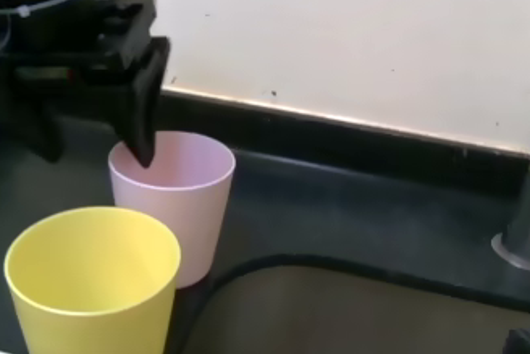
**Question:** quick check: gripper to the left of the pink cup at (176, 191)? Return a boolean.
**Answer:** False

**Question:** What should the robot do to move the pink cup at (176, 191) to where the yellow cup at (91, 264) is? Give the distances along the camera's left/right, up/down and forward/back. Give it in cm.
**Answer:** left 4.1; down 3.6; back 2.2

